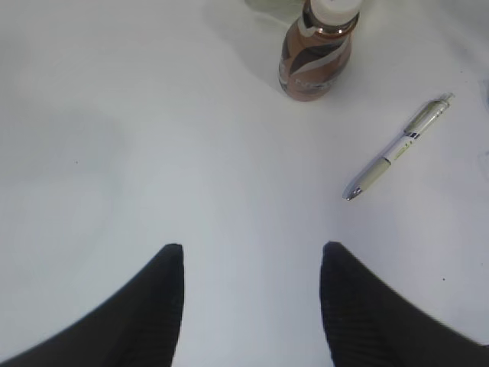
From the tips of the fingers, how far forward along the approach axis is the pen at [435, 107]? About 27.3 cm.
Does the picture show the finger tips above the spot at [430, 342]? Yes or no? Yes.
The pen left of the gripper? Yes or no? No.
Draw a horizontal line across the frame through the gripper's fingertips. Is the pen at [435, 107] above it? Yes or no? Yes.
